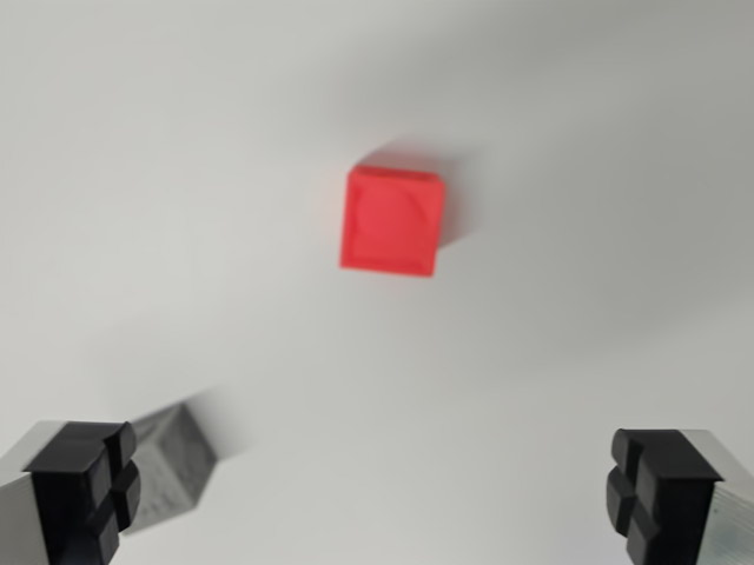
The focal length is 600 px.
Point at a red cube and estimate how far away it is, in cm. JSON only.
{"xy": [394, 206], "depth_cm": 32.8}
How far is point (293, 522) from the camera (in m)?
0.444
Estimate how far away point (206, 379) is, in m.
0.411
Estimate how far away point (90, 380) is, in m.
0.411
